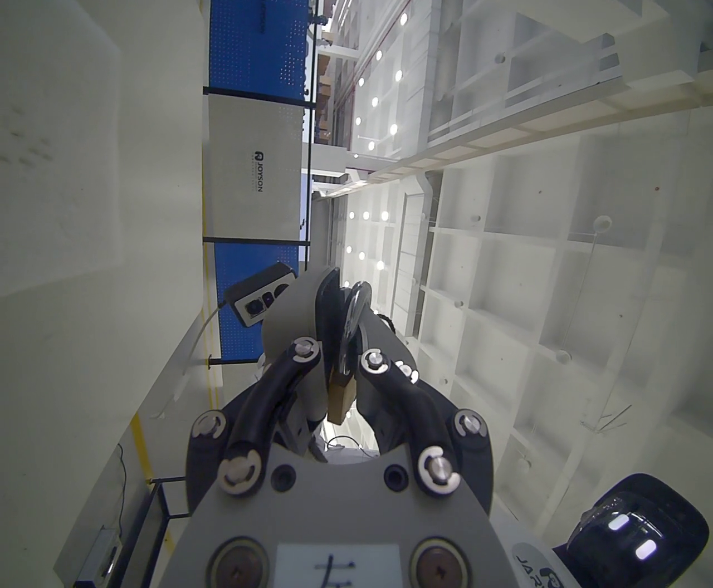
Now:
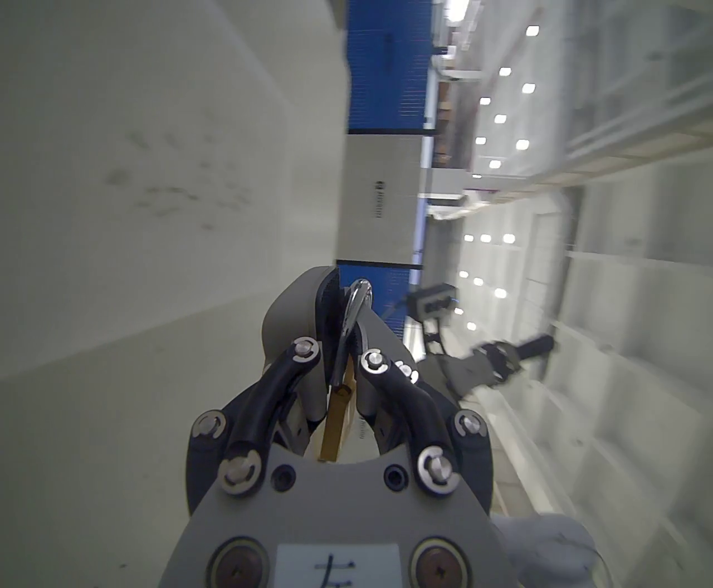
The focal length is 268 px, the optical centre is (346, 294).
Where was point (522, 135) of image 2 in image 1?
[393, 120]
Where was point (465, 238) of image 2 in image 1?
[349, 215]
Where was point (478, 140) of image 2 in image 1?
[356, 120]
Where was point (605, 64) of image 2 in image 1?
[462, 60]
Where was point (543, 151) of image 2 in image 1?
[410, 137]
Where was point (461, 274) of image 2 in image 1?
[346, 249]
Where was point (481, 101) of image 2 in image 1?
[358, 81]
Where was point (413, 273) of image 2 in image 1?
[301, 249]
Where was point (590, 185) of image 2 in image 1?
[446, 170]
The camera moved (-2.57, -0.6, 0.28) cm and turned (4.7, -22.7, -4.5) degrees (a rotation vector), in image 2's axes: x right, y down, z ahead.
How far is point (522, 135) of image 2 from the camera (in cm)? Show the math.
Same point in image 1: (393, 120)
Lens distortion: too large to triangulate
Estimated depth ≈ 534.9 cm
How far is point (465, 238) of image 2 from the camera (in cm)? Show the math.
Same point in image 1: (349, 215)
Lens distortion: small
Without the rotation = (349, 215) rotated by (-4.7, 22.7, 4.5) degrees = (466, 237)
Shift in x = 466 - 465 = 1 px, too small to triangulate
Estimated depth ≈ 718.2 cm
